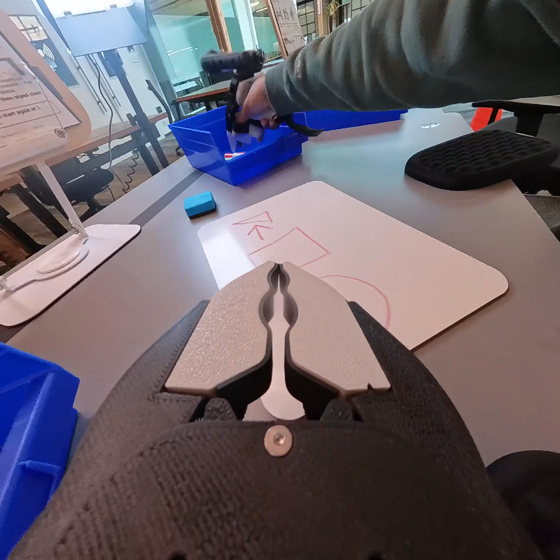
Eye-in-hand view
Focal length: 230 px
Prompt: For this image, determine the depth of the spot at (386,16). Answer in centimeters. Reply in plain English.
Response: The camera is separated from the spot at (386,16) by 26.4 cm.

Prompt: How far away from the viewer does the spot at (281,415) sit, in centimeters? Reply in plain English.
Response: Seen from the camera, the spot at (281,415) lies at a depth of 16.2 cm.

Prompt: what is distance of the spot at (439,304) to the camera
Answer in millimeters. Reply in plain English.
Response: From the viewpoint of this photo, the spot at (439,304) is 197 mm away.

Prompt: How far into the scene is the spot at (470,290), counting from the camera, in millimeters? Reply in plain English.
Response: From the lens, the spot at (470,290) is about 200 mm away.

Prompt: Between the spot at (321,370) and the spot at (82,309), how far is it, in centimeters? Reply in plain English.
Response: The vector from the spot at (82,309) to the spot at (321,370) has a length of 34.2 cm.

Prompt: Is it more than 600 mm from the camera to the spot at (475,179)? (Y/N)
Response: N

